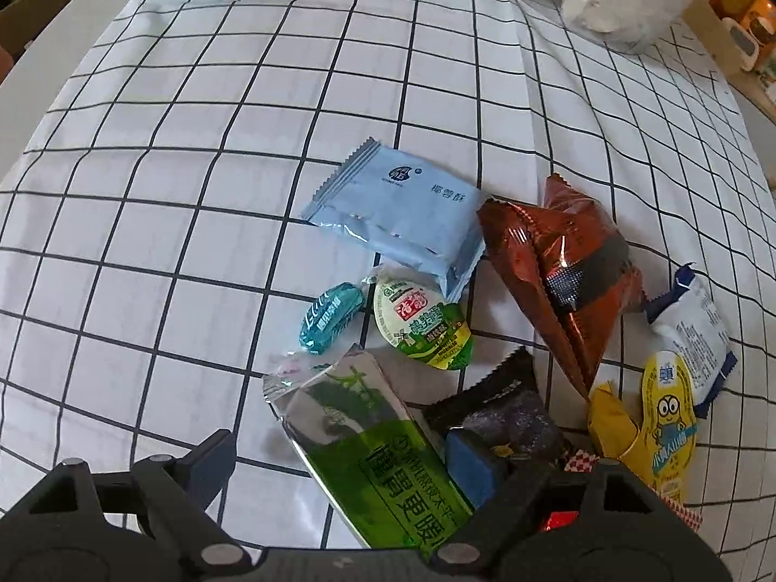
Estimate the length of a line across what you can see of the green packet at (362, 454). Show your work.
Physical size ≈ 4.4 cm
Endpoints: (319, 483), (414, 421)
Apparent size = √((414 - 319)² + (483 - 421)²) = 113 px
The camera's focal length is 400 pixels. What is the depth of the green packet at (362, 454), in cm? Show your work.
Distance from the camera = focal length · physical size / apparent size = 400 · 4.4 / 113 = 15.6 cm
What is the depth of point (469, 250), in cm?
16.6
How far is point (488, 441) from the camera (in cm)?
15.1
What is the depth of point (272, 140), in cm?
20.1
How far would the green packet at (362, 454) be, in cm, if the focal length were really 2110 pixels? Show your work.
Distance from the camera = focal length · physical size / apparent size = 2110 · 4.4 / 113 = 82.2 cm
